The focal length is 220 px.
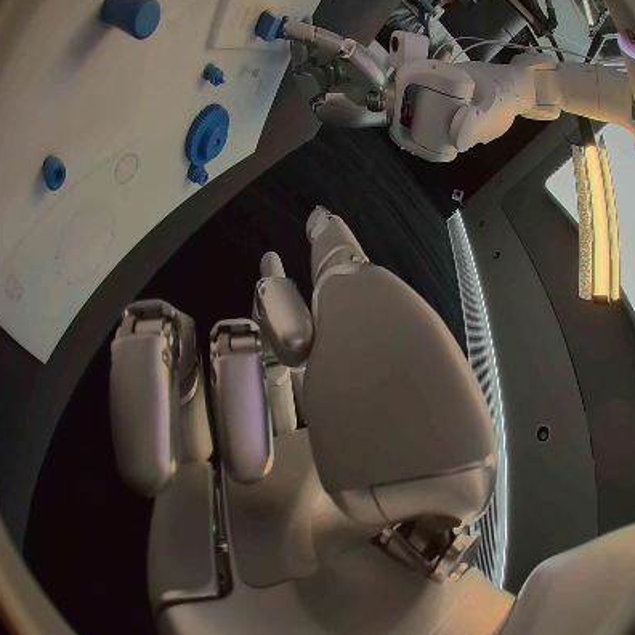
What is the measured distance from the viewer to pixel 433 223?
217.8 cm

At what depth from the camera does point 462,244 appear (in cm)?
212.4

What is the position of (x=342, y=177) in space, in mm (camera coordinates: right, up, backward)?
(147, 689, -1209)

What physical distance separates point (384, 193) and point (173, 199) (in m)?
1.664

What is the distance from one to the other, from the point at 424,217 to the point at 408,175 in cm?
57.9

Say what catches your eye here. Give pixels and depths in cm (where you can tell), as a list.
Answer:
- large cylinder [130, 13]
- blue gear [206, 132]: 17.8 cm
- board [48, 283]

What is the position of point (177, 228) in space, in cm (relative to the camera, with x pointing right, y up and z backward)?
(-22.6, 11.0, -29.4)

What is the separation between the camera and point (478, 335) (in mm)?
1486

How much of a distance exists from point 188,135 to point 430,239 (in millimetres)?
2168

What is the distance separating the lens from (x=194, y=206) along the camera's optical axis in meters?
0.305

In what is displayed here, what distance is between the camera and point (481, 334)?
4.811 feet

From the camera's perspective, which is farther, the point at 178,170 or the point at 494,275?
the point at 494,275

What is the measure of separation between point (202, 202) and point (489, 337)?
75.75 inches

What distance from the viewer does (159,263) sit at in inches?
11.52

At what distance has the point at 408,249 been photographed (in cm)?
145.3

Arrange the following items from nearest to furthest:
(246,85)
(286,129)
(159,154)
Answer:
1. (159,154)
2. (246,85)
3. (286,129)

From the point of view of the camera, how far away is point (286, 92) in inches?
11.80

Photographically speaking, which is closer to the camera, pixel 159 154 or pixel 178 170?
pixel 159 154
